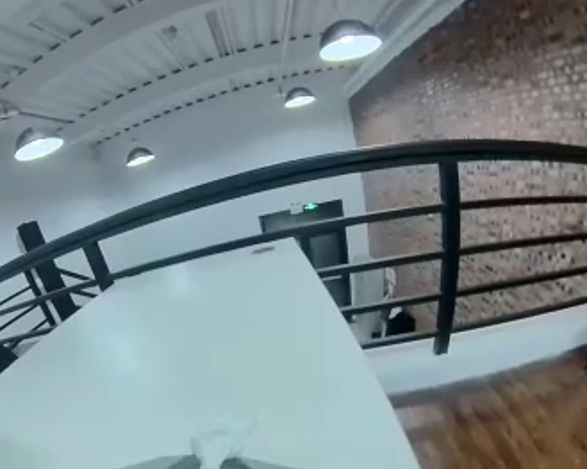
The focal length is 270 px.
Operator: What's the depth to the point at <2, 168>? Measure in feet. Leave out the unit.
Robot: 8.6
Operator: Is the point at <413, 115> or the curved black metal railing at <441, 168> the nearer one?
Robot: curved black metal railing at <441, 168>
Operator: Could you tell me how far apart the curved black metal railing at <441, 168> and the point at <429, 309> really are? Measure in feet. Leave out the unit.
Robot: 12.9
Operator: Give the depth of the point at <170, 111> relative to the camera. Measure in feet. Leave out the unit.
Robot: 17.7
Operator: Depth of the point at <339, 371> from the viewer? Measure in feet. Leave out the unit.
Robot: 0.8
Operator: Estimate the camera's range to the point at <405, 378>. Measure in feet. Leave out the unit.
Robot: 3.7
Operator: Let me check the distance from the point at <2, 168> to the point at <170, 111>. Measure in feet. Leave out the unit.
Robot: 11.4
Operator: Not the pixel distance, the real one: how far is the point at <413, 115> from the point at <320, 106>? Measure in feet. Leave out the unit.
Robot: 8.2
